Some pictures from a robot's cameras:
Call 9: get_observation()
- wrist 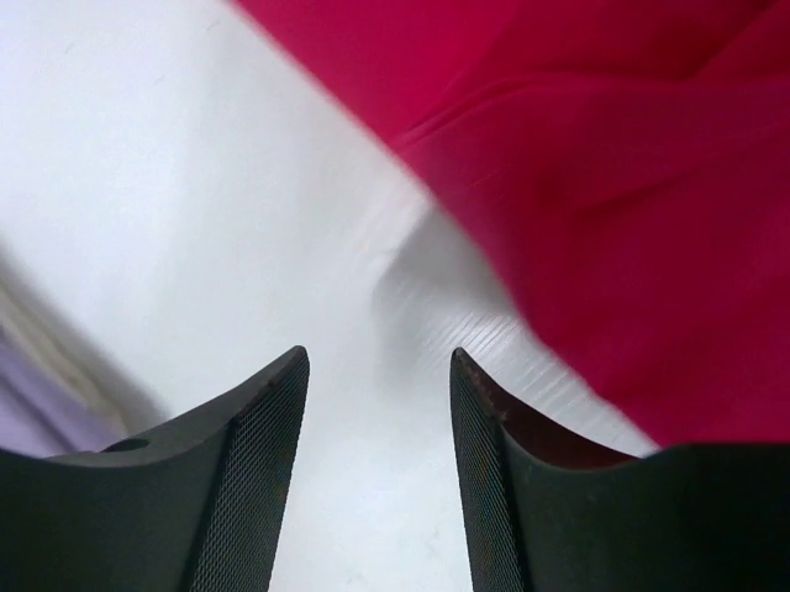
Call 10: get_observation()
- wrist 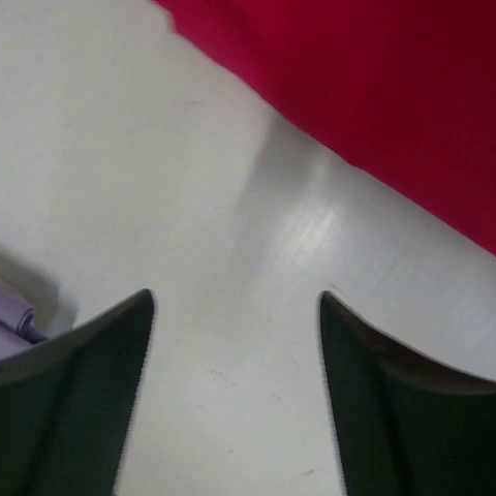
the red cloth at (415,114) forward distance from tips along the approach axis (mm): 68
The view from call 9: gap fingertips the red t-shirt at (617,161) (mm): 89
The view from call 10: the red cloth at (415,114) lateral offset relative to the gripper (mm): 74 to the right
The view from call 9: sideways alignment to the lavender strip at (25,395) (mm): 186 to the left
